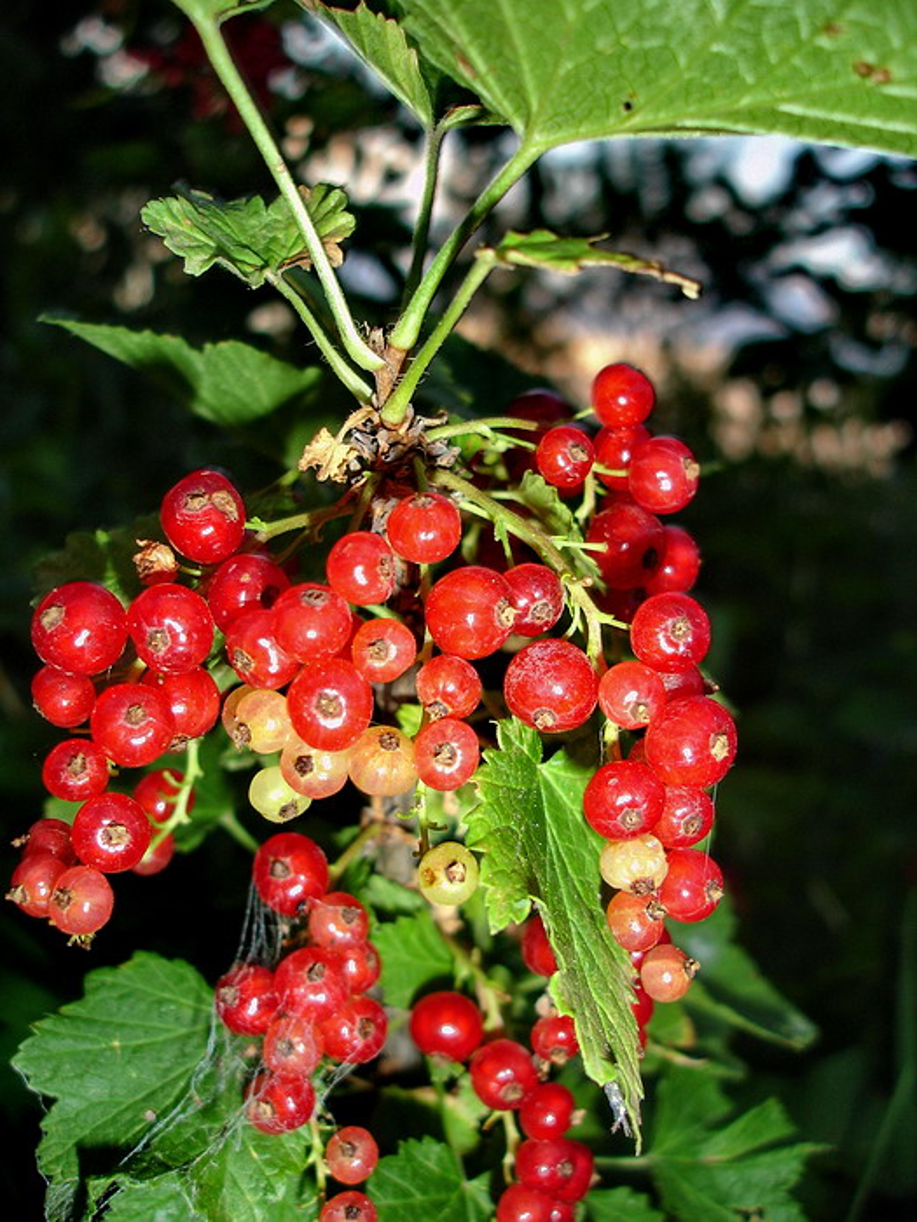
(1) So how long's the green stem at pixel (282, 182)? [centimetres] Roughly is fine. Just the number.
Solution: 4
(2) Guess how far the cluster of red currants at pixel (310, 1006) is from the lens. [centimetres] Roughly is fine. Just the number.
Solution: 17
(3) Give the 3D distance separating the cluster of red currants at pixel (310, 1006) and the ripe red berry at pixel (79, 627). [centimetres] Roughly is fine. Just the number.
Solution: 5
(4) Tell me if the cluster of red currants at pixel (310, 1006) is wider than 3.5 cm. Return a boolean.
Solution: false
